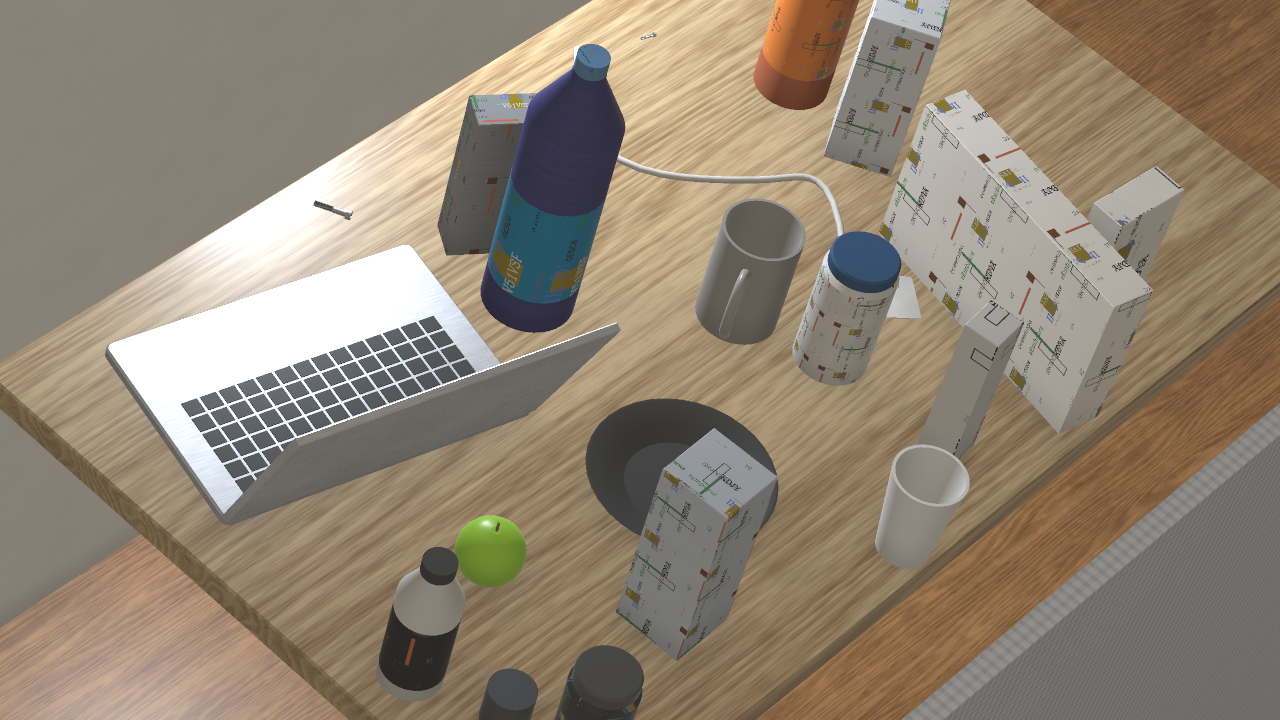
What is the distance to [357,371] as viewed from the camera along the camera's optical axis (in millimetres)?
3506

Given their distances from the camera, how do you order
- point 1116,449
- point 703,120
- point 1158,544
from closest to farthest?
point 1158,544 < point 703,120 < point 1116,449

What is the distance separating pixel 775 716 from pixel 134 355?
40.06 inches

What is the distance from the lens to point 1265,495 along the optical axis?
3.213 m

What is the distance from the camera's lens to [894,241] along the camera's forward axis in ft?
12.342

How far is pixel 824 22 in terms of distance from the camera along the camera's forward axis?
3785 millimetres

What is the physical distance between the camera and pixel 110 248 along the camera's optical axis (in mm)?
3730

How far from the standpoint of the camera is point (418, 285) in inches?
141.42

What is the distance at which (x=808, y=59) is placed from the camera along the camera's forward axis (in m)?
3.821

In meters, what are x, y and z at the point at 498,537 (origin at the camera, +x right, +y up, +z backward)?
(-0.121, -0.151, -3.354)

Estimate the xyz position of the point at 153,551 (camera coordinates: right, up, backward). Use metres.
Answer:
(-0.516, -0.203, -4.173)

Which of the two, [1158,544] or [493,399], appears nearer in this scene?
[1158,544]

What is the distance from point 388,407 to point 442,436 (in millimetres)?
203

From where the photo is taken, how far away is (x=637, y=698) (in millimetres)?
3237

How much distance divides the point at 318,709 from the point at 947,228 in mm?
881

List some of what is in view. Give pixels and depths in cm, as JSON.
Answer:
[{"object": "box", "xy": [1015, 258], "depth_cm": 361.8}, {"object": "laptop", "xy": [327, 374], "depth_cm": 349.6}]

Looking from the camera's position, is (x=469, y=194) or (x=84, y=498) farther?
(x=84, y=498)

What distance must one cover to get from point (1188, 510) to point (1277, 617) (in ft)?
1.916
